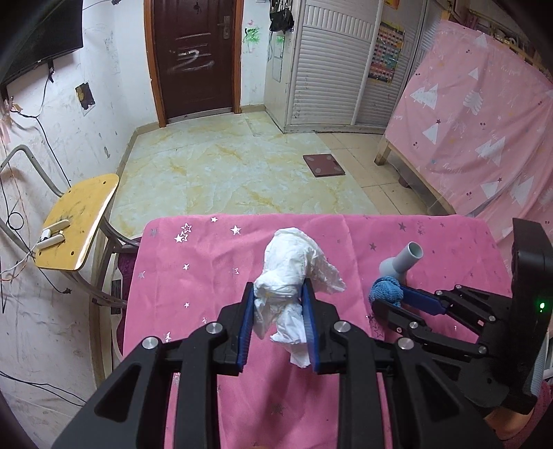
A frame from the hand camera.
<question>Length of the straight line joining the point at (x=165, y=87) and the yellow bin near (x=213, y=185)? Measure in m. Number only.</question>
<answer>Not in frame.</answer>
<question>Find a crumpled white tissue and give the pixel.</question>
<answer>(x=294, y=276)</answer>
